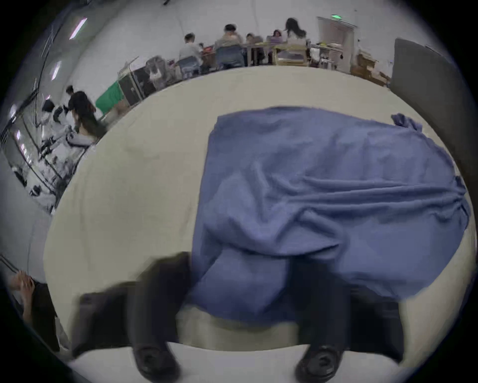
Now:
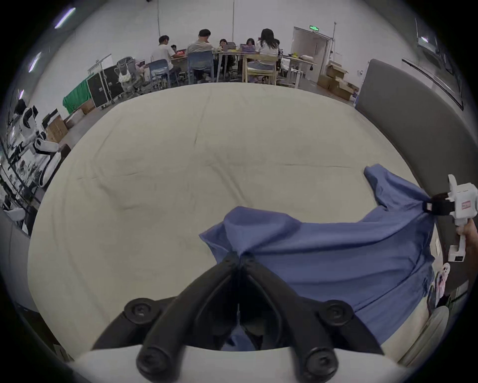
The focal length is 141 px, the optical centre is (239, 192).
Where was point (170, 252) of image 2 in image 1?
[194, 206]
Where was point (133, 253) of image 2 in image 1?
[149, 211]
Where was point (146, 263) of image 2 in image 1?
[161, 222]
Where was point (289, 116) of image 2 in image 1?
[330, 87]
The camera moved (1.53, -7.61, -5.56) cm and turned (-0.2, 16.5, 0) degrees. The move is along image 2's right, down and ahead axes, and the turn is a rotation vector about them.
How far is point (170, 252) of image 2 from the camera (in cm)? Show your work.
Same point in image 1: (194, 206)
Lens distortion: too large to triangulate
Depth by eye ≈ 18.7 cm
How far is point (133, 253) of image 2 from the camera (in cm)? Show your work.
Same point in image 1: (149, 211)
Lens distortion: too large to triangulate
Depth by eye ≈ 17.7 cm
